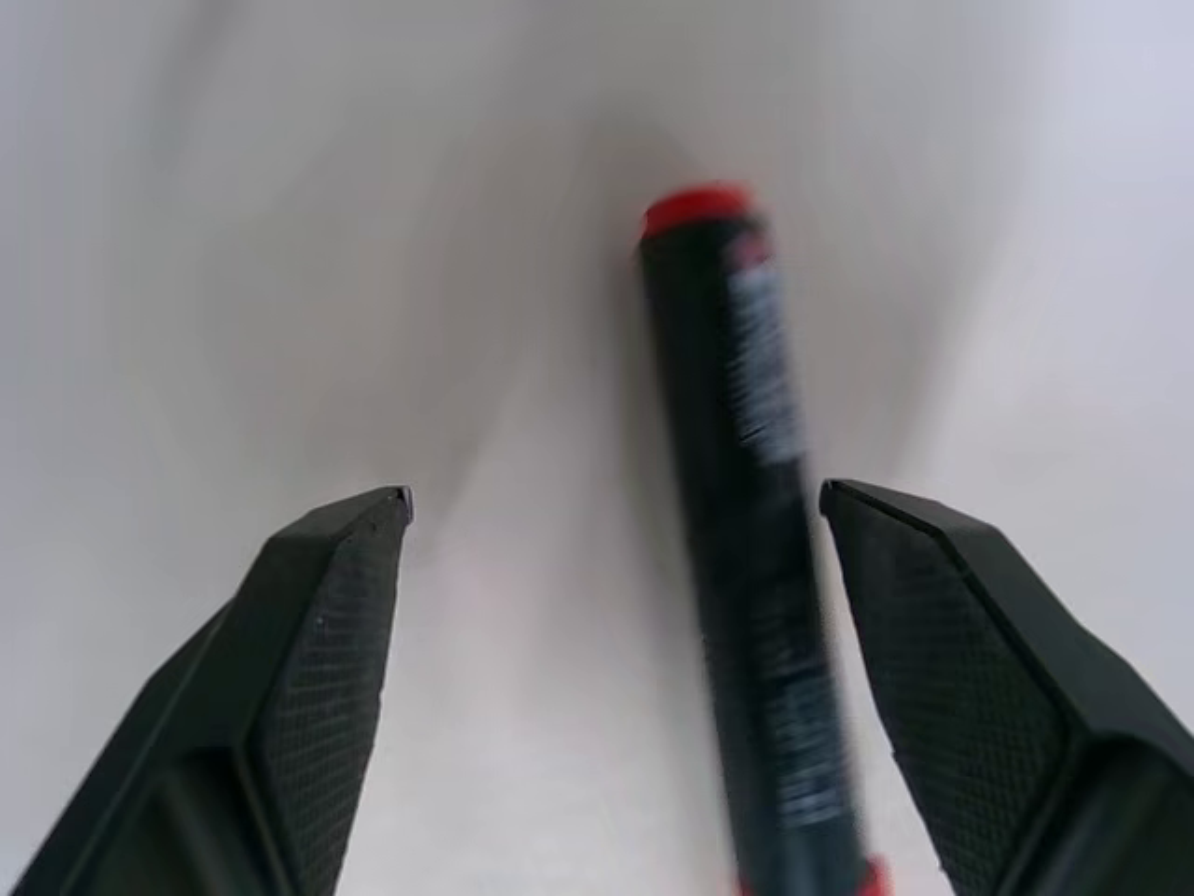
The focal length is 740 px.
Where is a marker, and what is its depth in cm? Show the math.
Location: (711, 279)
Edges: (690, 558), (810, 537)
Apparent size = √((810 - 690)² + (558 - 537)²) = 122 px
True size ≈ 1.6 cm
Depth = focal length · true size / apparent size = 740 · 1.6 / 122 = 9.7 cm
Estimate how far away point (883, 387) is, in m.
0.112
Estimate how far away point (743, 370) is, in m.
0.102
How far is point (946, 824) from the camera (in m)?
0.071
